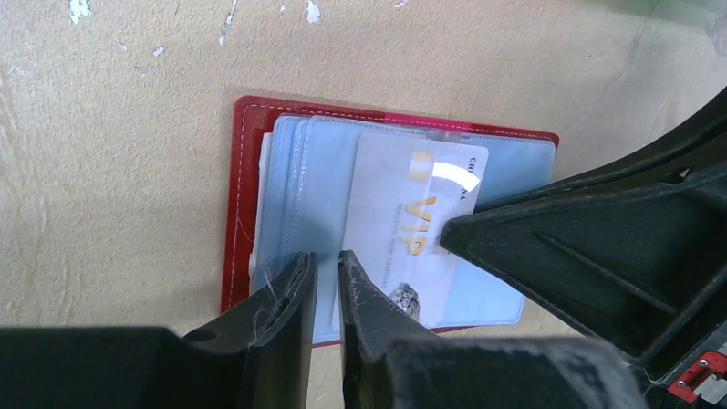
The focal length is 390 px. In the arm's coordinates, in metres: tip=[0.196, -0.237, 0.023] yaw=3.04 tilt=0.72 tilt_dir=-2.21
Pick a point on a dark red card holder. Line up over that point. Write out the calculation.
Dark red card holder: at (244, 200)
Where the gripper would land: (319, 254)
Gap right in the image ≈ -0.026 m
Gap up in the image ≈ 0.022 m
Image right, in the arm's axes = (cos(yaw), sin(yaw)) = (cos(3.04), sin(3.04)) = (-0.995, 0.101)
Image up, in the arm's axes = (-sin(yaw), cos(yaw)) = (-0.101, -0.995)
Move = gap right * image right + gap up * image up = -0.026 * (-0.995, 0.101) + 0.022 * (-0.101, -0.995) = (0.024, -0.025) m
New position = tip + move = (0.196, -0.237) + (0.024, -0.025) = (0.220, -0.262) m
Length of the move = sqrt(0.024^2 + (-0.025)^2) = 0.035 m
Lined up to begin with (within 0.02 m)? 0.035 >= 0.02, so no
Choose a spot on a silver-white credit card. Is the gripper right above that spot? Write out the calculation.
Silver-white credit card: at (400, 227)
Where the gripper would land: (319, 254)
Gap right in the image ≈ 0.034 m
Gap up in the image ≈ 0.008 m
Image right, in the arm's axes = (cos(yaw), sin(yaw)) = (cos(3.04), sin(3.04)) = (-0.995, 0.101)
Image up, in the arm's axes = (-sin(yaw), cos(yaw)) = (-0.101, -0.995)
Move = gap right * image right + gap up * image up = 0.034 * (-0.995, 0.101) + 0.008 * (-0.101, -0.995) = (-0.035, -0.005) m
New position = tip + move = (0.196, -0.237) + (-0.035, -0.005) = (0.161, -0.242) m
Length of the move = sqrt((-0.035)^2 + (-0.005)^2) = 0.035 m
Lined up (within 0.02 m)? 0.035 >= 0.02, so no
